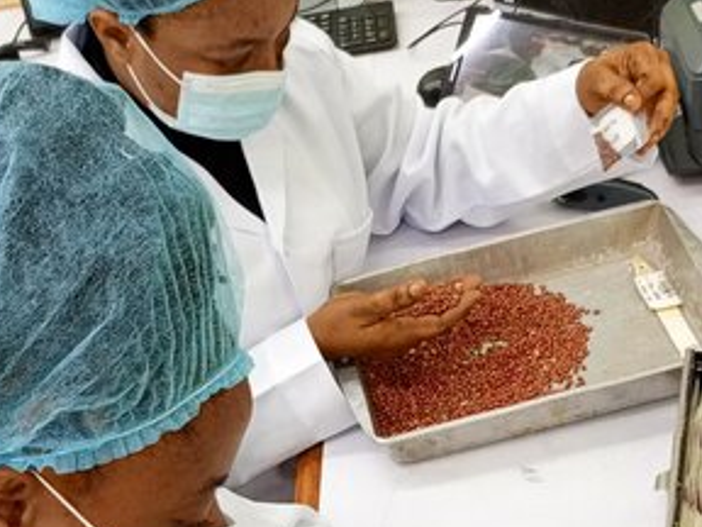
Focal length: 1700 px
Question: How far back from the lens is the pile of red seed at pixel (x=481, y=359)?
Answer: about 5.2 feet

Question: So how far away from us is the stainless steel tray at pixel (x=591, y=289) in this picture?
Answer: about 5.5 feet

